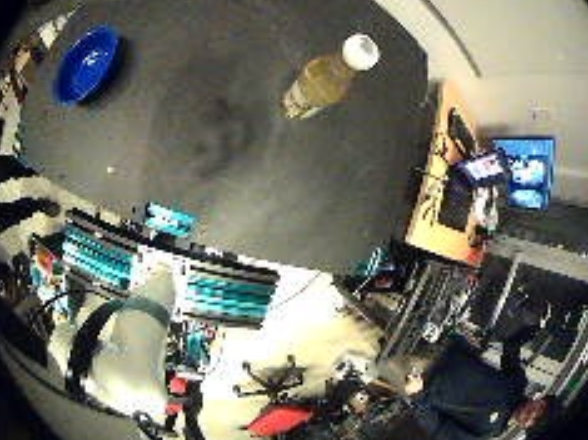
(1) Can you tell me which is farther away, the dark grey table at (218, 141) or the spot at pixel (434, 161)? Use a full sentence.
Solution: Out of the dark grey table at (218, 141) and the spot at pixel (434, 161), the one further from the camera is the spot at pixel (434, 161).
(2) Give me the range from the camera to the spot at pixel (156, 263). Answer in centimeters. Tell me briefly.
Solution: The spot at pixel (156, 263) sits 38.6 cm from the camera.
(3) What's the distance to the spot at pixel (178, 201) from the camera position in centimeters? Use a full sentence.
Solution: Along the camera's viewing axis, the spot at pixel (178, 201) is 31.6 cm out.
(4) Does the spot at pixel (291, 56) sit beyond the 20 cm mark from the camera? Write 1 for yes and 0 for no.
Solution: 1
